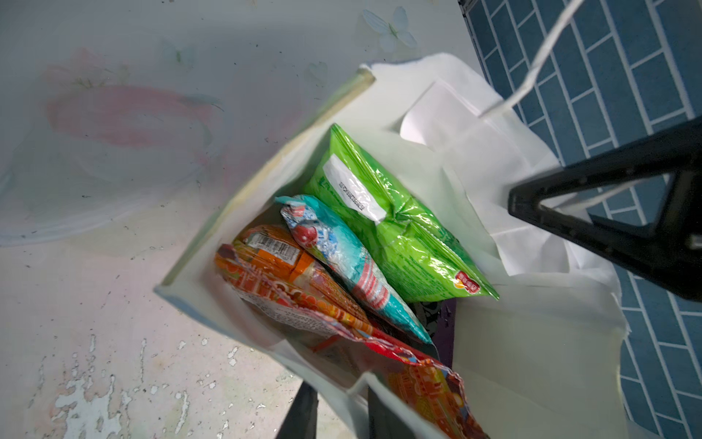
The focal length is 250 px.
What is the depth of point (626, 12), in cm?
39.7
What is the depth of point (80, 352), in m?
0.252
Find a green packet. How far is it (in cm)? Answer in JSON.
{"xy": [430, 270], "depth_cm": 16.7}
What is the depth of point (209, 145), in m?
0.321
